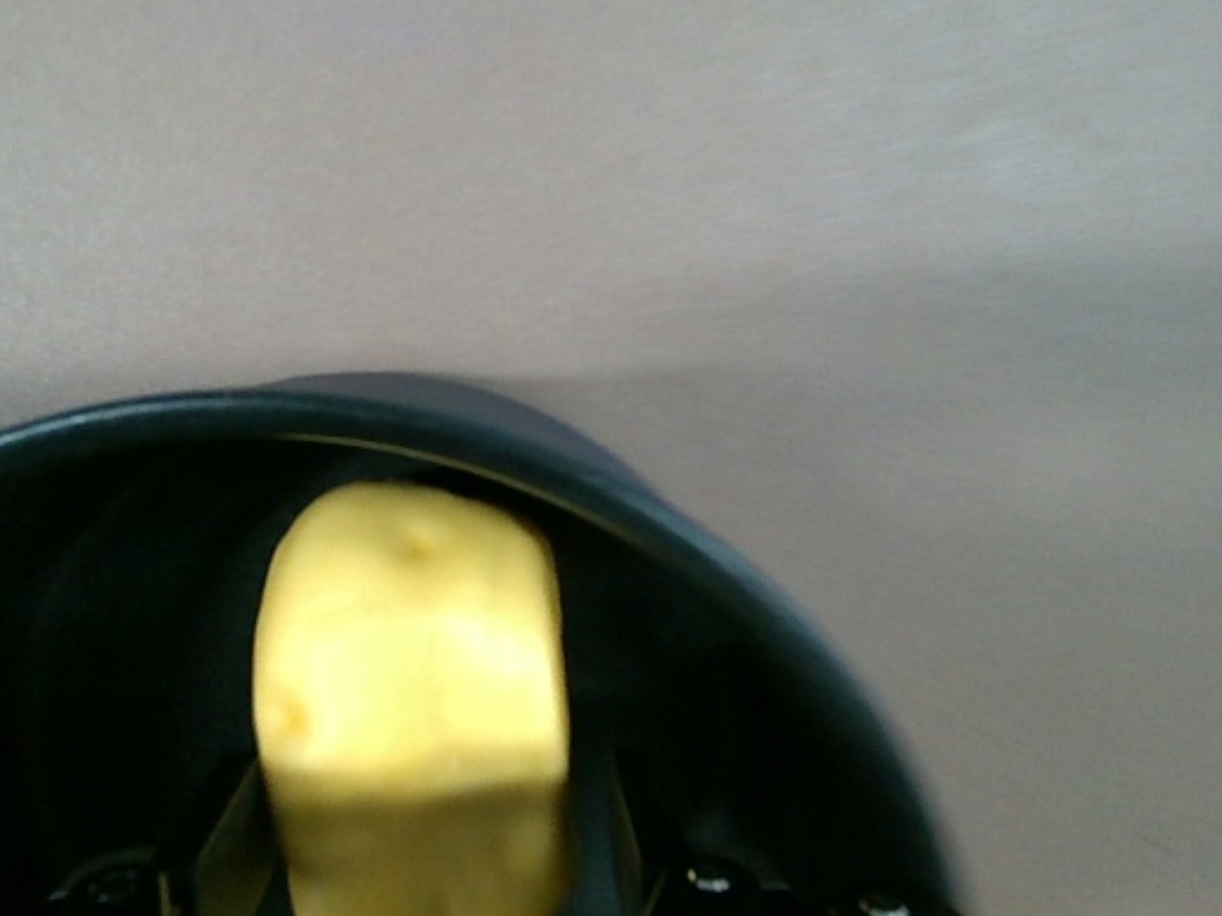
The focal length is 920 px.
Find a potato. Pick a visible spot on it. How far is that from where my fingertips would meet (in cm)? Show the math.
Where the fingertips would meet: at (438, 789), depth ≈ 16.4 cm
Potato: at (414, 739), depth ≈ 14.1 cm
Ahead = object depth - fingertip depth = 14.1 - 16.4 = -2.3 cm
Right of the fingertips ≈ -0.2 cm
Down from the fingertips ≈ -1.6 cm
Straight-line distance = sqrt(ahead^2 + right^2 + down^2) = sqrt((-2.3)^2 + (-0.2)^2 + (-1.6)^2) = 2.8 cm
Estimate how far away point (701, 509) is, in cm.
18.6
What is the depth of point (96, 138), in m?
0.177
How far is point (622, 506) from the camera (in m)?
0.129
